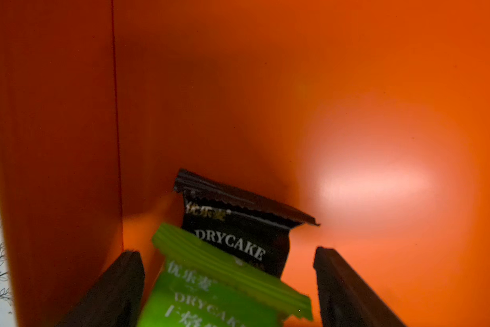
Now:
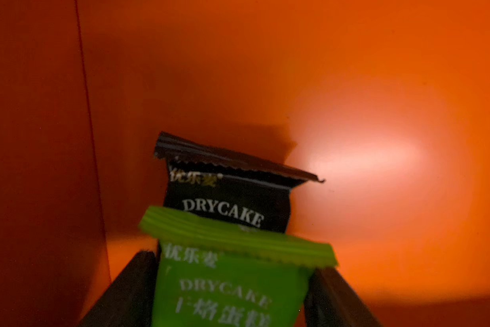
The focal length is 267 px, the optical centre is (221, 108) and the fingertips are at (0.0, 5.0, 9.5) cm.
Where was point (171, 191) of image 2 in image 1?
[186, 221]
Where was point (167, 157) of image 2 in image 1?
[184, 192]
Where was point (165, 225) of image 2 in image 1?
[174, 245]
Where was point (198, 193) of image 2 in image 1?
[209, 225]
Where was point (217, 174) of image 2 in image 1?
[226, 210]
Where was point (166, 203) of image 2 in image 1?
[182, 227]
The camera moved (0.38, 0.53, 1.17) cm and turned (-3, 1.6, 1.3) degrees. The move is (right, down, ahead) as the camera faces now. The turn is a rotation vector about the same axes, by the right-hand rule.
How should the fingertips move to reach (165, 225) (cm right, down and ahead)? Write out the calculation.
In image 1: (174, 245)
Lens distortion: small
With the camera's turn undone = (174, 245) rotated by (3, -1.6, -1.3) degrees = (170, 230)
Disparity in x = 170 − 165 = 5 px, too small to triangulate
Depth ≈ 7.5 cm
Right of the camera ≈ -1.6 cm
Down from the camera ≈ 3.1 cm
Offset = (right, down, depth) − fingertips = (-1.6, 3.1, 7.5) − (0.0, 5.0, 9.5) = (-1.6, -1.9, -2.0) cm
Between the fingers? no
